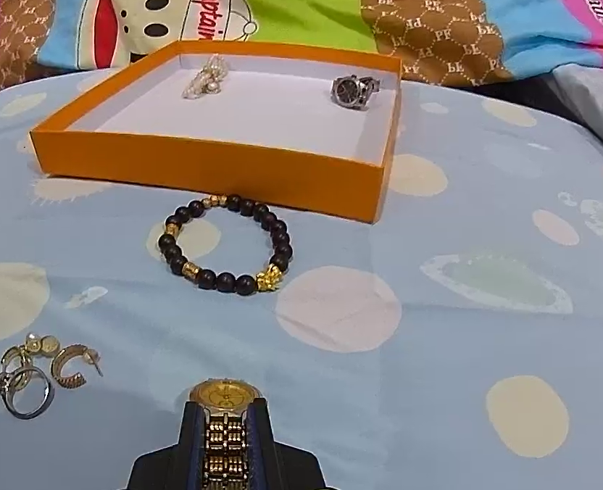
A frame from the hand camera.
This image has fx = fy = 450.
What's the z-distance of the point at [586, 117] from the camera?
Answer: Depth: 35.3 cm.
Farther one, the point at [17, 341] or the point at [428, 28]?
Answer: The point at [428, 28] is further away.
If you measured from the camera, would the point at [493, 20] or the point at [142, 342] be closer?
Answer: The point at [142, 342].
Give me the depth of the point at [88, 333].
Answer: 16.0 cm or so.
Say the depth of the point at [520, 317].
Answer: It's roughly 17.5 cm from the lens.
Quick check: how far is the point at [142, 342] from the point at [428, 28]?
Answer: roughly 42.6 cm
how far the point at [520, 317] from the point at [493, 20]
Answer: Somewhere around 38.5 cm.
